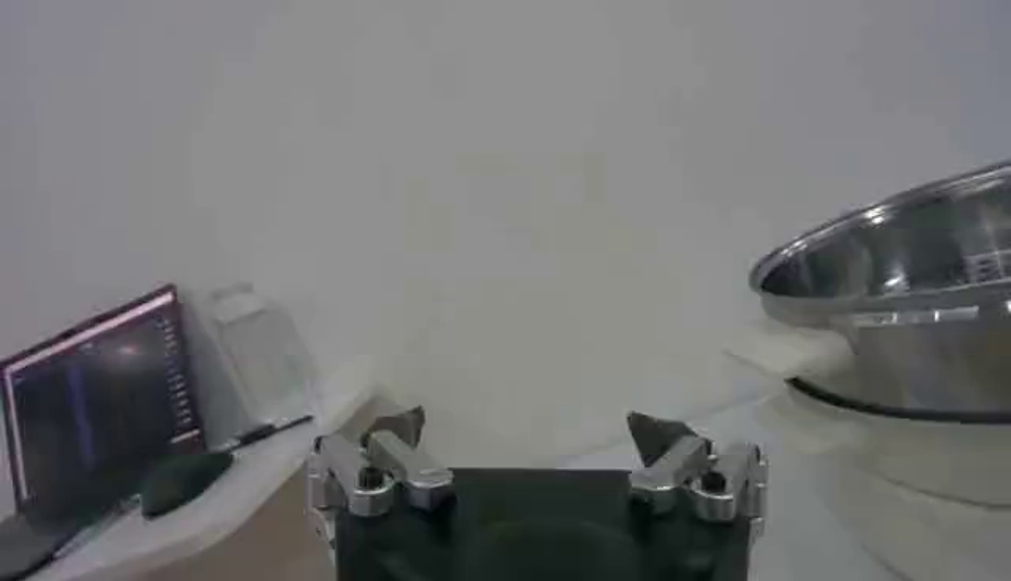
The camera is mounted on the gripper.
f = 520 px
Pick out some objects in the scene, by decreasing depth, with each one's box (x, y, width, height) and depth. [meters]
1. black laptop: [0, 286, 205, 295]; 0.812 m
2. clear plastic container: [210, 283, 106, 140]; 0.758 m
3. black pen: [226, 415, 87, 37]; 0.680 m
4. black computer mouse: [141, 452, 93, 67]; 0.525 m
5. stainless steel pot: [750, 163, 261, 260]; 0.438 m

